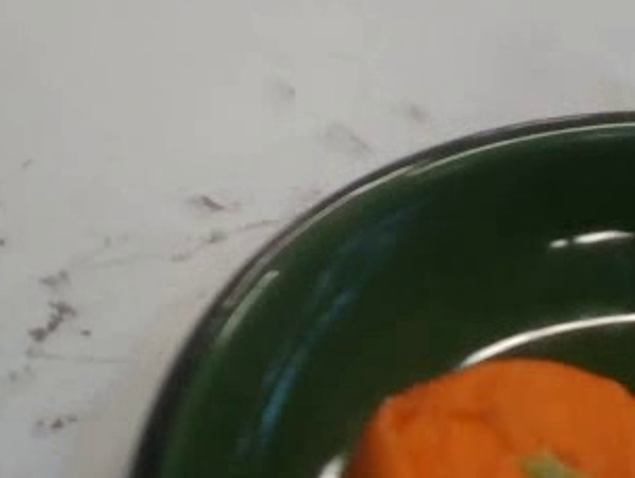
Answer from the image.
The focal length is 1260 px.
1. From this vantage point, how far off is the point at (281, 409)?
8.8in.
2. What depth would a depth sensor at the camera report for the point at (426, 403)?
7.6in.
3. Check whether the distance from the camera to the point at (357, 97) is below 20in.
Yes.
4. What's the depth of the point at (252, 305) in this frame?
8.7in.
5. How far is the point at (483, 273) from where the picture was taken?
10.1in.
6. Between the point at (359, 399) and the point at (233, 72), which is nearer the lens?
The point at (359, 399).
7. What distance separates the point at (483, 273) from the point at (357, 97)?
3.4in.
